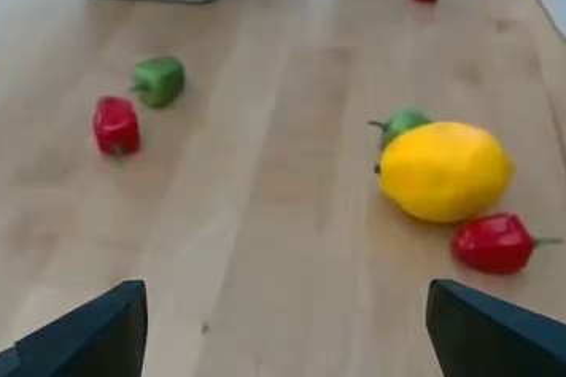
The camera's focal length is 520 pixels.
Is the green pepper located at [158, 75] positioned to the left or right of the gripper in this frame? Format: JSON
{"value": "left"}
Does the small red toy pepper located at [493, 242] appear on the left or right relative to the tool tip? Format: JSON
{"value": "right"}
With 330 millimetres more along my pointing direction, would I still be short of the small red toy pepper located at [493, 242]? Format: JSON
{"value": false}
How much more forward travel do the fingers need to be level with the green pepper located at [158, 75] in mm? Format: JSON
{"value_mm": 258}
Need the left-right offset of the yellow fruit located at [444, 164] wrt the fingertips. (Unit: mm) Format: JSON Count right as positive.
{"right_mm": 93}
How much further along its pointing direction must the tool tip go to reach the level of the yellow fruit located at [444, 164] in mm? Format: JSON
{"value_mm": 162}
